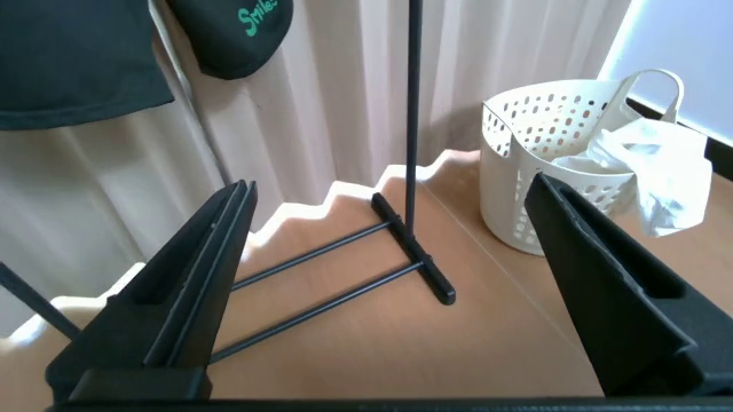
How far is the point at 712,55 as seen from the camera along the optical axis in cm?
110.0

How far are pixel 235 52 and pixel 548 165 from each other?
2.011ft

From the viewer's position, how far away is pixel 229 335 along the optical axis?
901mm

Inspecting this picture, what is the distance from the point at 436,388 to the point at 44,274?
96.2 centimetres

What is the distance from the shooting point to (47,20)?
34.0 centimetres

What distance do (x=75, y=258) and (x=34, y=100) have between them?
0.71 m

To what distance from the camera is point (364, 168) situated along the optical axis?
1.14 m

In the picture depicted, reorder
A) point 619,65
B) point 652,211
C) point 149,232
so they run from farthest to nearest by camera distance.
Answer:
point 619,65
point 149,232
point 652,211

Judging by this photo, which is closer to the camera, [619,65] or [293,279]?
[293,279]

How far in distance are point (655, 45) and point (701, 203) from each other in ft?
2.52

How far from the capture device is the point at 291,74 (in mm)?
858

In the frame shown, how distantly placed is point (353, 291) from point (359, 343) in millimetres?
132

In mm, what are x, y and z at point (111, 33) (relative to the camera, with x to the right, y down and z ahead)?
(-270, -185, 401)

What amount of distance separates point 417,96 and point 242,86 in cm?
40.4

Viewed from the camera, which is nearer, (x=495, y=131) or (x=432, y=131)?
(x=495, y=131)

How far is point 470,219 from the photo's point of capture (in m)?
1.11

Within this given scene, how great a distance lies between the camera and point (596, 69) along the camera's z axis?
1355mm

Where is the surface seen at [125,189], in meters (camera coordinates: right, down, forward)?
(-0.523, -0.036, 0.822)

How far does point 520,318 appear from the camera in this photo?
88.3cm

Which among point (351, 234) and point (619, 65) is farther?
point (619, 65)

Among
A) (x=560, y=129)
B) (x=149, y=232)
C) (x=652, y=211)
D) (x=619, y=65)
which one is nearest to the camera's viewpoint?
(x=652, y=211)

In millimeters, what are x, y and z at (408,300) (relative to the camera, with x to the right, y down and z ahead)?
(111, 235, 936)

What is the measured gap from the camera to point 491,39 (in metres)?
1.05
